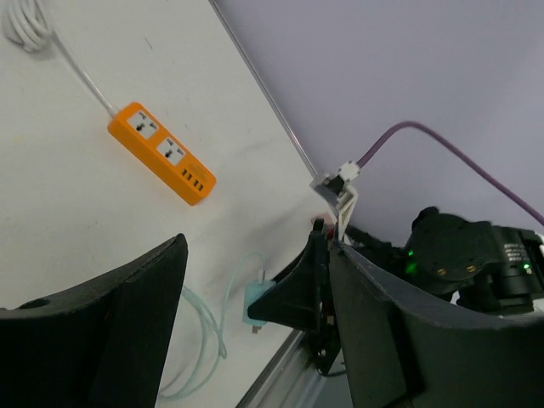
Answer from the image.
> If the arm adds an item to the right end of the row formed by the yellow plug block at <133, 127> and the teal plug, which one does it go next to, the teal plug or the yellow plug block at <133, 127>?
The teal plug.
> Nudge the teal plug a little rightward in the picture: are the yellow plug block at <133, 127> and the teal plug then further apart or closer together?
Further apart.
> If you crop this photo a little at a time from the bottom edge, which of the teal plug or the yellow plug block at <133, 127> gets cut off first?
The teal plug.
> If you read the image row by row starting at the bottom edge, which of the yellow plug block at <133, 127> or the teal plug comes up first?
The teal plug.
